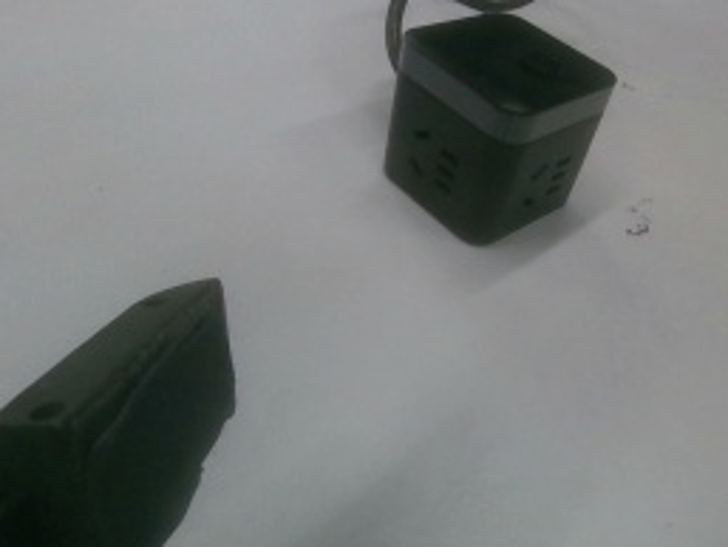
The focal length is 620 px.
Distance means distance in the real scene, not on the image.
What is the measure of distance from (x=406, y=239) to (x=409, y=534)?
0.104 metres

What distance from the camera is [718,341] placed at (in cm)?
20.1

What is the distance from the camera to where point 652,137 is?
0.957ft

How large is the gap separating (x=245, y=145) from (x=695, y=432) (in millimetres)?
191

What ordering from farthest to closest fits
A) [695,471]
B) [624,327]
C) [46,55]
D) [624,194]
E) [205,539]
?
1. [46,55]
2. [624,194]
3. [624,327]
4. [695,471]
5. [205,539]

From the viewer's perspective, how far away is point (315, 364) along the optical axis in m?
0.180

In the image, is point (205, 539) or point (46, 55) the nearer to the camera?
point (205, 539)

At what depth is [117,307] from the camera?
0.188 metres

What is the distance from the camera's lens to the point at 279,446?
0.162 metres

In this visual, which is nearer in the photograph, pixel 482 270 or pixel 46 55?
pixel 482 270

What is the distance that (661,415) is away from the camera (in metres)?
0.179

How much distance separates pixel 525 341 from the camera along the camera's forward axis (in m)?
0.193

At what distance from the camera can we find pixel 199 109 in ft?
0.861

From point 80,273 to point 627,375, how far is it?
0.171 m

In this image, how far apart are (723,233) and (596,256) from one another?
0.068 m

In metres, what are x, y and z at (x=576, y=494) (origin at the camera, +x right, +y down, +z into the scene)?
(0.057, 0.059, 0.159)

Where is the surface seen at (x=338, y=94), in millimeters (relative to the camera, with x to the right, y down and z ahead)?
(-11, -81, 282)

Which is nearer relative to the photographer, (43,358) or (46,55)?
(43,358)

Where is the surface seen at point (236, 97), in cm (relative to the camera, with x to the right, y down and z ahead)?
(-5.4, -7.5, 27.1)

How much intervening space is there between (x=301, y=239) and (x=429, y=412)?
77 mm

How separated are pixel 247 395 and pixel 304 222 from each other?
7.2cm

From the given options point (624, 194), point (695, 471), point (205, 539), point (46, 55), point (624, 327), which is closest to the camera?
point (205, 539)

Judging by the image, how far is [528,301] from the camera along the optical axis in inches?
8.07
